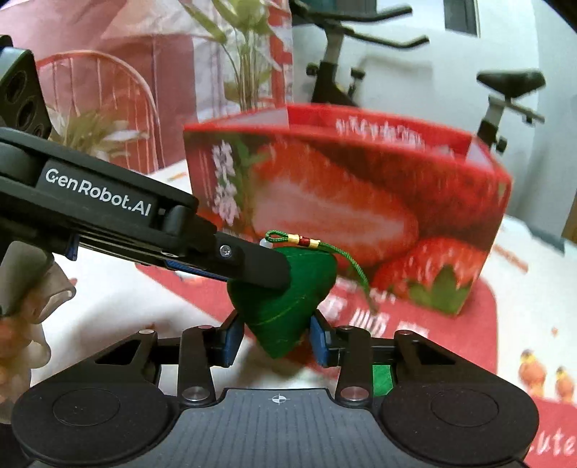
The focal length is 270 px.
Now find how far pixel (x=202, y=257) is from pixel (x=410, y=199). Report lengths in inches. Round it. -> Approx. 6 inches.
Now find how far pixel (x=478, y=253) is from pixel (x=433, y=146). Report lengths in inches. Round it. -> Approx. 9 inches.
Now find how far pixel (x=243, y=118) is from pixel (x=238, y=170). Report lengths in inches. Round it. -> Approx. 5 inches.
